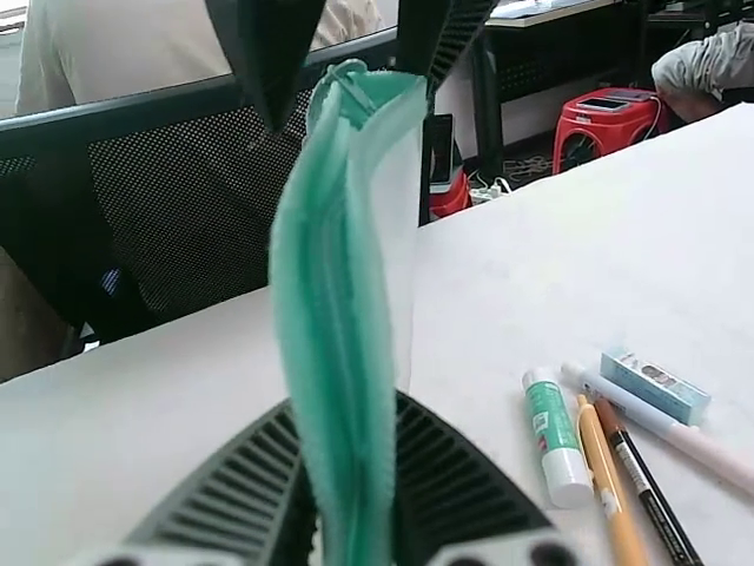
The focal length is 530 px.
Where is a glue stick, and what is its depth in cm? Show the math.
Position in the image: (554, 423)
Endpoints: (538, 369), (575, 507)
Apparent size = sqrt((575 - 538)^2 + (507 - 369)^2) = 143 px
Actual size ≈ 7.9 cm
Distance = focal length * actual size / apparent size = 530 * 7.9 / 143 = 29.3 cm
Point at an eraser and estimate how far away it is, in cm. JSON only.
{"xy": [653, 384], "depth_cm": 28.6}
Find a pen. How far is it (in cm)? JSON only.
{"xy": [646, 489], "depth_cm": 24.6}
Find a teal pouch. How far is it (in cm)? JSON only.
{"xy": [343, 295], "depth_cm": 10.2}
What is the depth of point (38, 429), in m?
0.39
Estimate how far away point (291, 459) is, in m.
0.10
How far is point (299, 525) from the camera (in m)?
0.09
